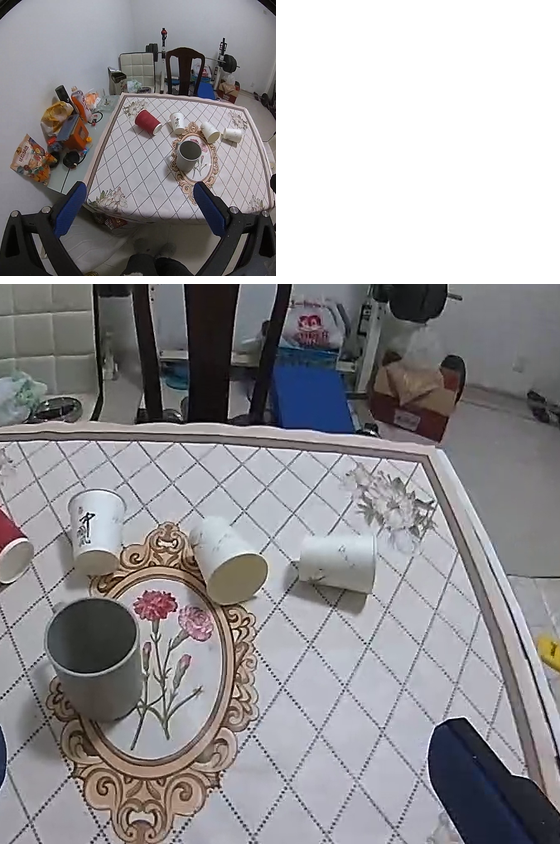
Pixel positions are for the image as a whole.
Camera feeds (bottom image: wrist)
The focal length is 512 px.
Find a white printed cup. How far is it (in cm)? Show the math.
Pixel: (96, 531)
Edge pixels: (96, 489), (96, 575)
Span in the image = 575 - 489 = 86 px
Physical span ≈ 10.4 cm
Distance = focal length · physical span / span in the image = 512 · 10.4 / 86 = 61.9 cm
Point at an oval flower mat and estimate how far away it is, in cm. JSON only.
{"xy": [174, 675], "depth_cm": 52.1}
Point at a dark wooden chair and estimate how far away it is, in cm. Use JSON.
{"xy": [210, 323], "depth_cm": 125.4}
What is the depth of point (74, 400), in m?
1.412
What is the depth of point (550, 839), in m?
0.067
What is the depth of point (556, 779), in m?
0.442
